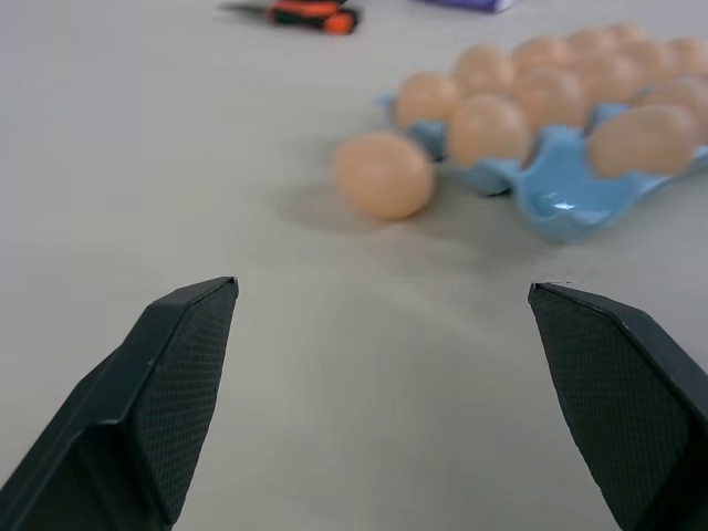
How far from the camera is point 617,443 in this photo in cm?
7.0

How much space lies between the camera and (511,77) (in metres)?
0.25

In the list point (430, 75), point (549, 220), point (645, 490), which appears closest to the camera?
point (645, 490)

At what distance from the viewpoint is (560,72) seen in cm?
23.0

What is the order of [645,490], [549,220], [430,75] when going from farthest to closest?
1. [430,75]
2. [549,220]
3. [645,490]

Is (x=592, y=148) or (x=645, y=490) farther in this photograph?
(x=592, y=148)

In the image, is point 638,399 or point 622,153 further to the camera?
point 622,153

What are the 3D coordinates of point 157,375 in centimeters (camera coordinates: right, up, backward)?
(-2.8, -1.6, -6.3)

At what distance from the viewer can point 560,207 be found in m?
0.20

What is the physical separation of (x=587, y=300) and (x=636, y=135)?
0.16 meters

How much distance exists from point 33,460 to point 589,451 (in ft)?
0.28

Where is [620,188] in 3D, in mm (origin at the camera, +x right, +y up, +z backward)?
(119, 35, -193)

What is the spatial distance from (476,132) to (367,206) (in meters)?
0.06

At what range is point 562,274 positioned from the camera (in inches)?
7.56

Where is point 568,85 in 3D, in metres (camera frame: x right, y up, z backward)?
(0.112, 0.094, -0.225)

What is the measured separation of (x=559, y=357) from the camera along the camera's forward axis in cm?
8.9

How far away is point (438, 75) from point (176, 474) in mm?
233

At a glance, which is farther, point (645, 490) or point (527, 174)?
point (527, 174)

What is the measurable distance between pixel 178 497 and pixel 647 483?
72 mm

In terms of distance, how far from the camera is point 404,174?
20.0cm

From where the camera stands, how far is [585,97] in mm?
229

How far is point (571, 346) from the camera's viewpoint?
0.08 meters
